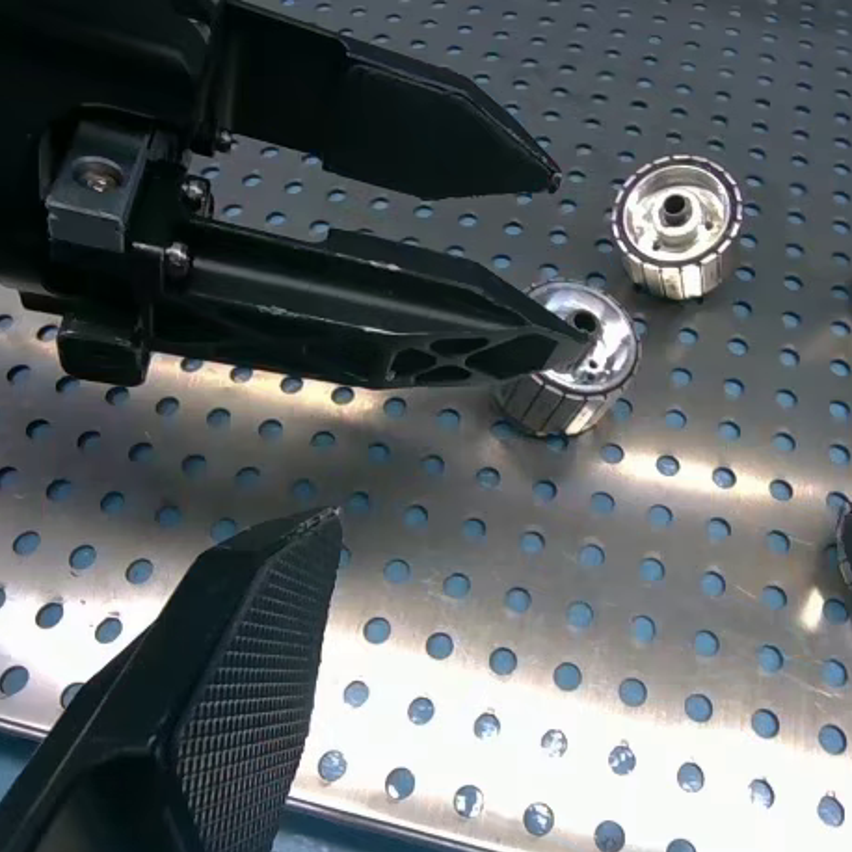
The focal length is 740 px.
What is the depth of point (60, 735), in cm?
6.1
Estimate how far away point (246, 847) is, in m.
0.071
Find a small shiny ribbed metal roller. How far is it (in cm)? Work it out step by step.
Position in the image: (676, 213)
Edges: (677, 157), (677, 298)
Size in pixels = 298 - 157 = 141 px
Actual size ~ 4.7 cm
Distance = focal length * actual size / size in pixels = 740 * 4.7 / 141 = 24.7 cm
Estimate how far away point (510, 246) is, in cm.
27.2
